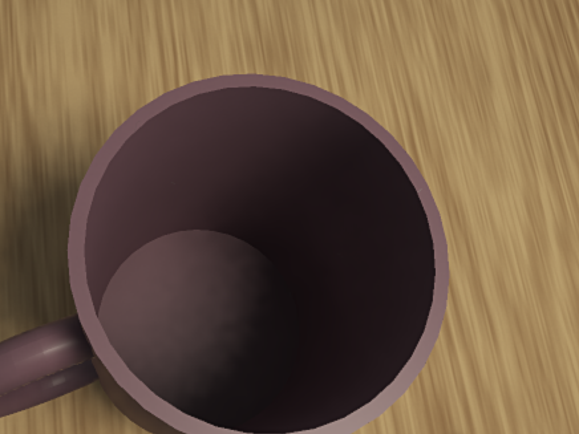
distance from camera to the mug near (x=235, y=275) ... 241mm
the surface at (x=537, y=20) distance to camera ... 314mm
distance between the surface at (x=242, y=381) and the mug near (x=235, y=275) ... 37mm
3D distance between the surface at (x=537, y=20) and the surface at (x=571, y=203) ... 86mm
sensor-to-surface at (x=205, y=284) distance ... 237mm
